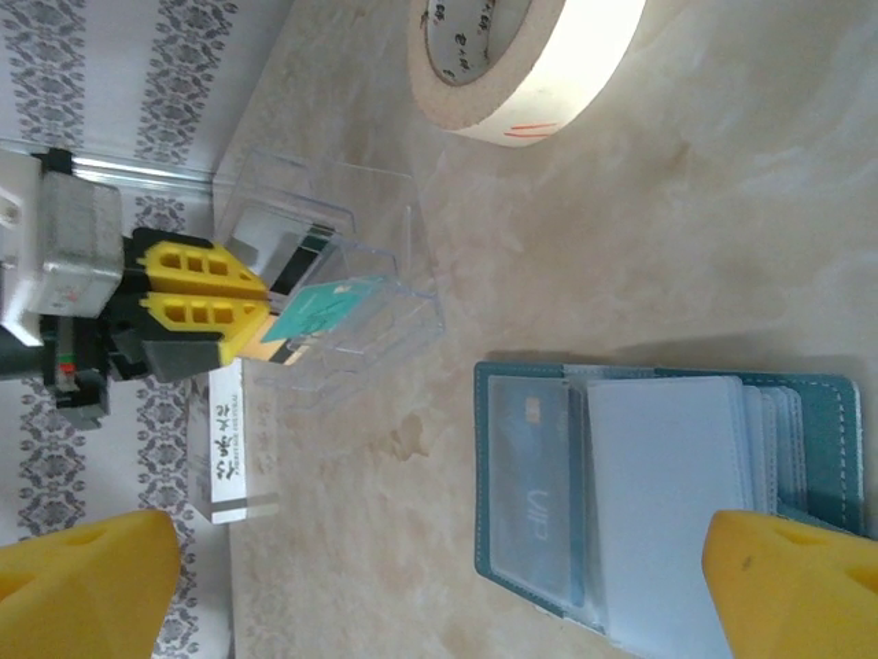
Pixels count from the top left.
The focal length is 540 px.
Prompt: In the tool frame, what's the up/down move from the current aim to the tape roll near (504, 72)? No need to be exact.
Response: Jog 3 inches up.

Prompt: At what distance from the camera does the tape roll near (504, 72) appear? No need to be exact.
Response: Estimated at 8 inches.

Prompt: How much approach distance remains between the fingertips and the teal card near (321, 305)? No need to be exact.
Response: 9 inches along the approach axis.

Prompt: How far does the tape roll near (504, 72) sit to either side of the jaws? No need to be exact.
Response: For the tape roll near (504, 72): 1 inch right.

Prompt: Please say if the teal card near (321, 305) is on the left or right of the tool.
Response: Easy: left.

